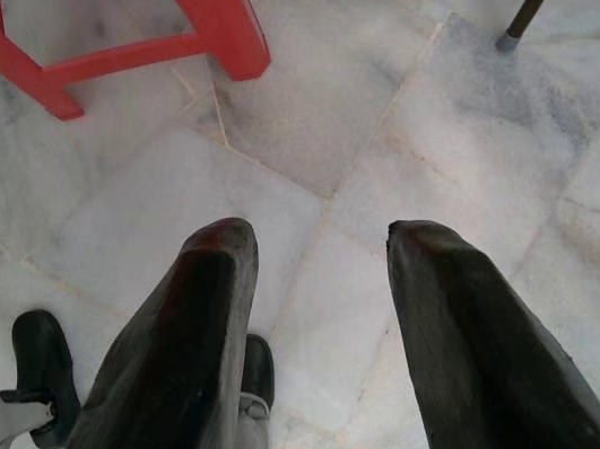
What is the distance between the spot at 392,443 and the spot at 244,245, measured point to point?
(A) 96.7 centimetres (B) 63.5 centimetres
Answer:
B
I'd like to know which is nearer the camera: the spot at 392,443 or the spot at 244,245.
(A) the spot at 392,443 (B) the spot at 244,245
Answer:
B
Estimate the real-world distance between the spot at 302,407 and the spot at 162,186.
(A) 21.5 centimetres (B) 37.0 centimetres
Answer:
B
Length of the straight line joining the spot at 364,332 and the spot at 410,0?
(A) 27.9 centimetres (B) 16.1 centimetres (C) 48.5 centimetres (D) 9.2 centimetres
Answer:
C
